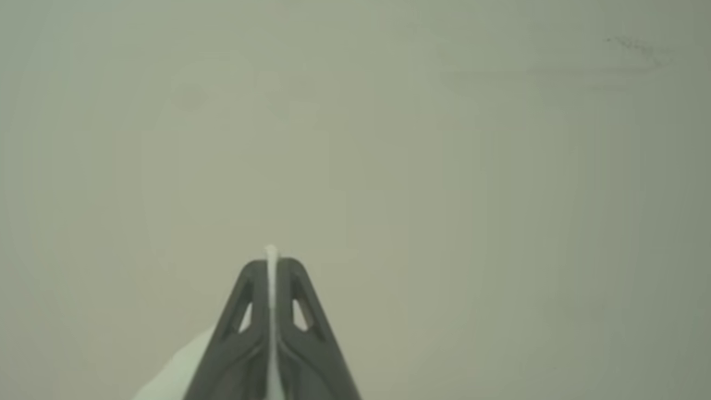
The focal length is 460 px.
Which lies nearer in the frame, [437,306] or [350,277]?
[437,306]

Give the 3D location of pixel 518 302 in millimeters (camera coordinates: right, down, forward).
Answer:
(81, 51, 231)

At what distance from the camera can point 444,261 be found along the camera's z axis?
0.267 metres

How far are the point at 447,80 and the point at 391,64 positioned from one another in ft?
0.114

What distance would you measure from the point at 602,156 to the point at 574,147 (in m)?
0.015

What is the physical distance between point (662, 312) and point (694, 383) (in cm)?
3.4

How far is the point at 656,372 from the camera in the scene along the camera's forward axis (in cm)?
21.2

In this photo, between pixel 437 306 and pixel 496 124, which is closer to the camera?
pixel 437 306

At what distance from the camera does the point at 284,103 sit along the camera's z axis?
307mm

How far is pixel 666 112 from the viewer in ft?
0.891

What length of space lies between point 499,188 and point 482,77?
6.6cm

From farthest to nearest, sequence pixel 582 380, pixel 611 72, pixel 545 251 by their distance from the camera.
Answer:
pixel 611 72 > pixel 545 251 > pixel 582 380

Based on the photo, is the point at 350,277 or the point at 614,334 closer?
the point at 614,334

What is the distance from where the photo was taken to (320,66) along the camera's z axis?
30.0cm

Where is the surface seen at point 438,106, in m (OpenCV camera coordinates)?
(0.050, -0.056, 0.293)

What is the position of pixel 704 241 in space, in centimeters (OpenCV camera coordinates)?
(16.4, 2.0, 22.9)

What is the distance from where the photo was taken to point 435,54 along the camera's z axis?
0.957 ft

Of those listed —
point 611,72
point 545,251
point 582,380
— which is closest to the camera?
point 582,380

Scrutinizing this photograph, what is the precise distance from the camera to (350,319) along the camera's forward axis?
28.4 centimetres

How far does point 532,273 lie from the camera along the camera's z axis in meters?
0.238

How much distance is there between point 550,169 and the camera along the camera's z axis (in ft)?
0.907

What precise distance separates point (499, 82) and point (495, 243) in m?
0.095

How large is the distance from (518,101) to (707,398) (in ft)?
0.580
